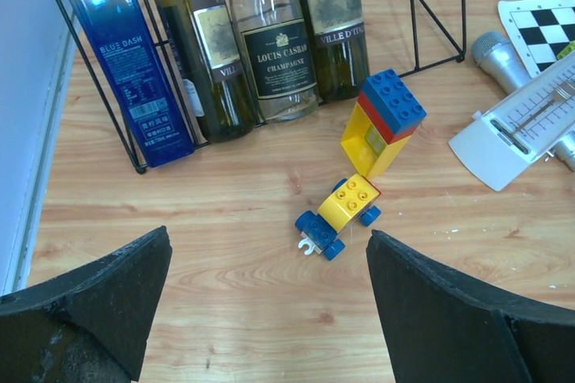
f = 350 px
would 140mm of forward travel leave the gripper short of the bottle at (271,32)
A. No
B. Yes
B
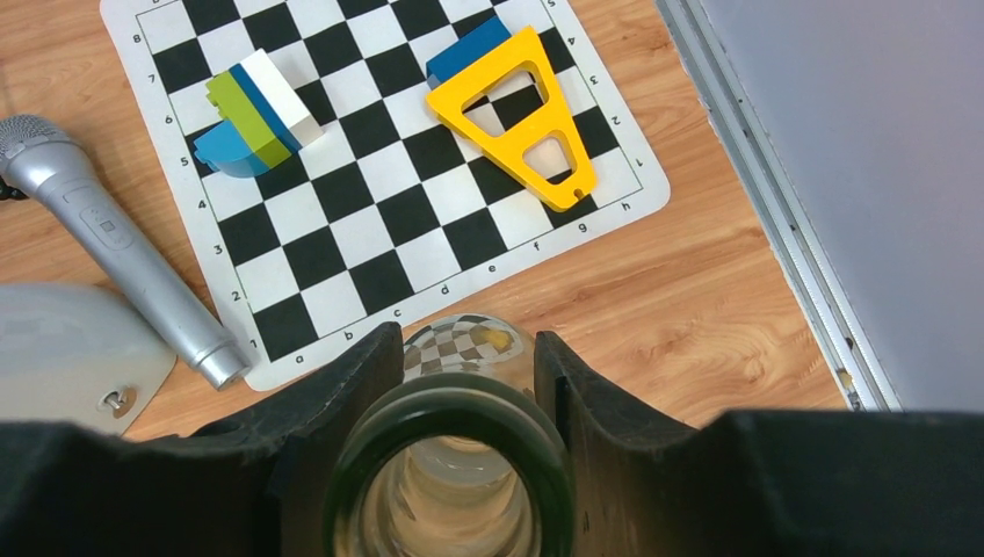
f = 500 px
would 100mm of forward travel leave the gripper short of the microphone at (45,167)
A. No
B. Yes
B
